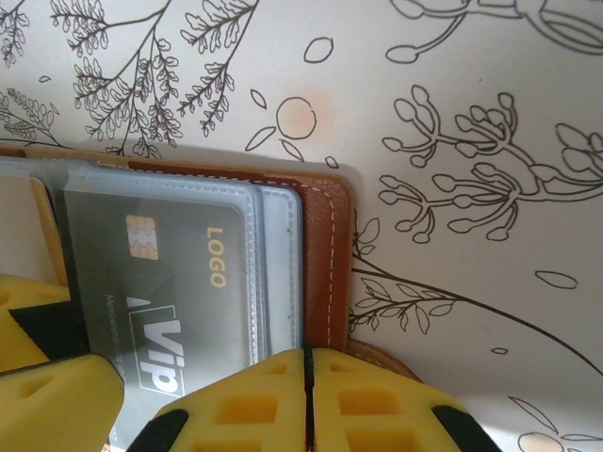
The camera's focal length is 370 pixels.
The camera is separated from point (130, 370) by 106 mm.
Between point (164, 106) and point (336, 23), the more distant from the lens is point (164, 106).
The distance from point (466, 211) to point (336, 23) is 43 mm.
